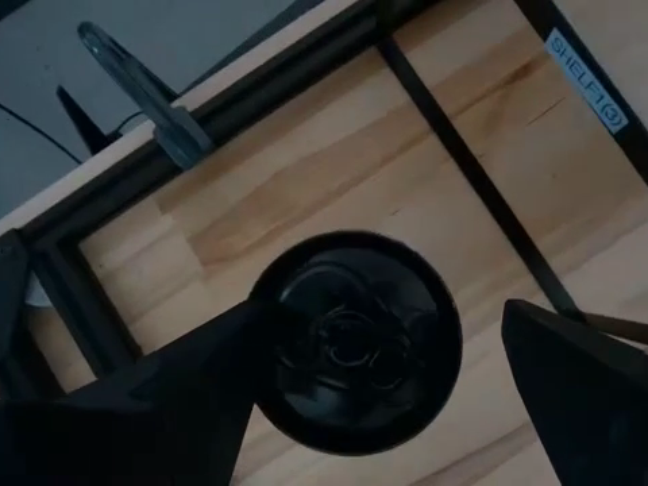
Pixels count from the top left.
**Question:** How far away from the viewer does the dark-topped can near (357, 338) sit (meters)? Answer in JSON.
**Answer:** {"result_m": 0.097}

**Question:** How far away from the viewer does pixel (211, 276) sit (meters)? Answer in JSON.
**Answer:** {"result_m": 0.271}

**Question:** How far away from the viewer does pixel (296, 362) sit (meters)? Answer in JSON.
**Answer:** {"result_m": 0.099}

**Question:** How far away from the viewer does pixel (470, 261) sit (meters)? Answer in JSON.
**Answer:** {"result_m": 0.253}

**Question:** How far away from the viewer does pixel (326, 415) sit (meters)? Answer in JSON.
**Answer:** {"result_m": 0.099}

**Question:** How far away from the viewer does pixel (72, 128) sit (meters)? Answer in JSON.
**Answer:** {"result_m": 1.227}

